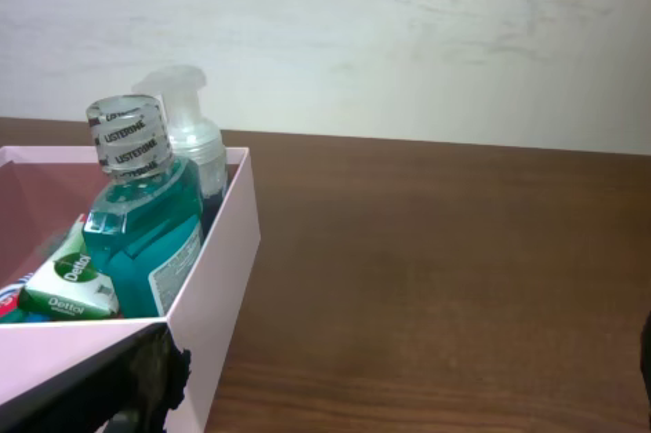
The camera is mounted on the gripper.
Q: how far till the fingertips are even with the container at column 215, row 280
Give it in millimeters.
A: 152 mm
Q: With respect to the gripper, is the mouthwash at column 139, row 235 located on the left or on the right?
A: Left
Q: how far left-right is the spray bottle at column 189, row 130 relative to the hand
Give it in millimeters.
A: 135 mm to the left
Q: Relative to where the hand is now, is the container at column 215, row 280 left or right?
A: Left
Q: How far does the arm still need to advance before the fingertips are even with the mouthwash at column 139, row 235 (millimeters)?
A: 116 mm
Q: If the hand keeps moving straight where it points, how far until the fingertips are level with the spray bottle at column 189, row 130 (millimeters)?
A: 212 mm
